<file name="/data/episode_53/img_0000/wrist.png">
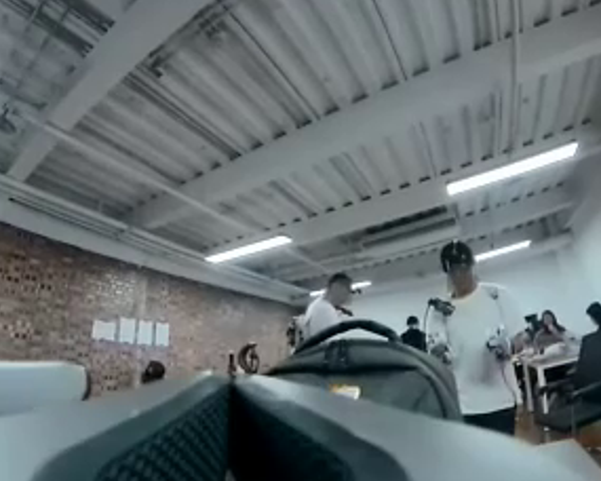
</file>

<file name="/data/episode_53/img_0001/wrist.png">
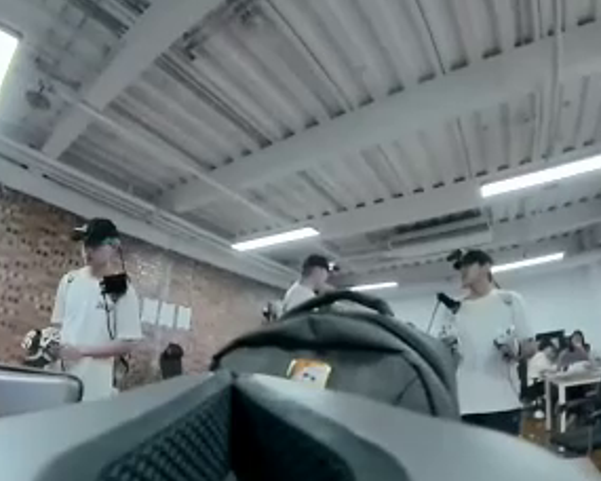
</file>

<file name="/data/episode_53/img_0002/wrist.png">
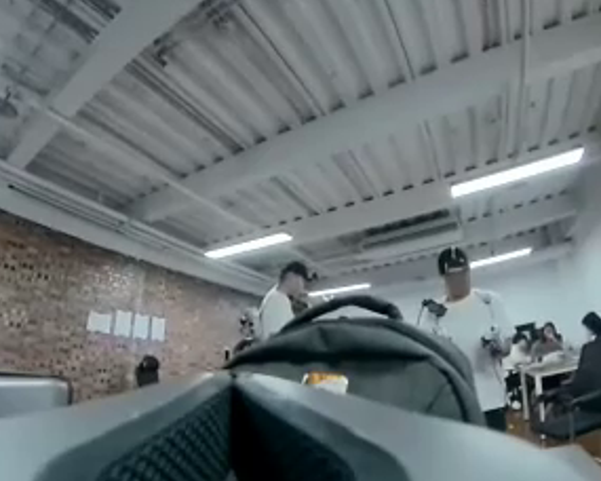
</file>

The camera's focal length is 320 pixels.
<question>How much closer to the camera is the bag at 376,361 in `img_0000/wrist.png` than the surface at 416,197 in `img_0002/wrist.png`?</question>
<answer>3.45 meters</answer>
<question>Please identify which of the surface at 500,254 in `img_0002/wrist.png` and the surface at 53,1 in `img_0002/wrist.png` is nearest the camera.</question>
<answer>the surface at 53,1 in `img_0002/wrist.png`</answer>
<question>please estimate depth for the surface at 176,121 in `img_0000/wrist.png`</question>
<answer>2.40 meters</answer>
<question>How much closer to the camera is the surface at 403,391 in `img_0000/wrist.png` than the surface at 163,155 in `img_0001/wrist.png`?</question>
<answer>2.23 meters</answer>
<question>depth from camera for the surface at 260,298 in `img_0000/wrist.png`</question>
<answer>5.86 meters</answer>
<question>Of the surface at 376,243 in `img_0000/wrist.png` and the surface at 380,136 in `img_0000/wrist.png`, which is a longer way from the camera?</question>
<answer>the surface at 376,243 in `img_0000/wrist.png`</answer>
